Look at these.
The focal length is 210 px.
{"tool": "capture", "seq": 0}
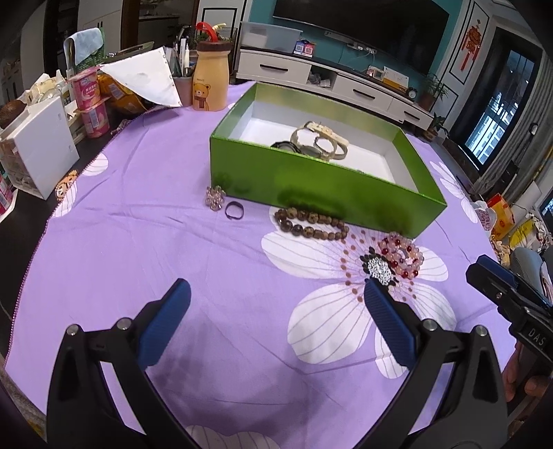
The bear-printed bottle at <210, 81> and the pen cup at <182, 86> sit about 6 cm from each other.
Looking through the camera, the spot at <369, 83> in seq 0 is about 147 cm away.
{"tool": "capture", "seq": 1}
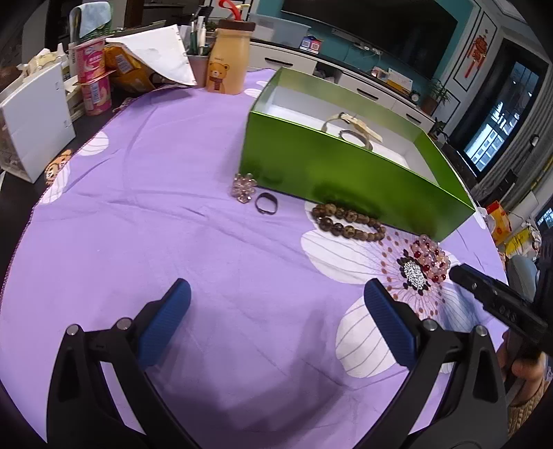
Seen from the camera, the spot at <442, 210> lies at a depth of 18 cm.
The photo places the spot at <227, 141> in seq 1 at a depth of 23 cm.
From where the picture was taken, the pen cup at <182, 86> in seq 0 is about 32 cm away.
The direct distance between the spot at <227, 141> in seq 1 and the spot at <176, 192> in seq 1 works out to 10 cm.
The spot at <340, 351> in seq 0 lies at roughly 15 cm from the camera.
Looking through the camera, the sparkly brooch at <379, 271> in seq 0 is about 21 cm away.
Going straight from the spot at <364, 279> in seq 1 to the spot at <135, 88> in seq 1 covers 43 cm.
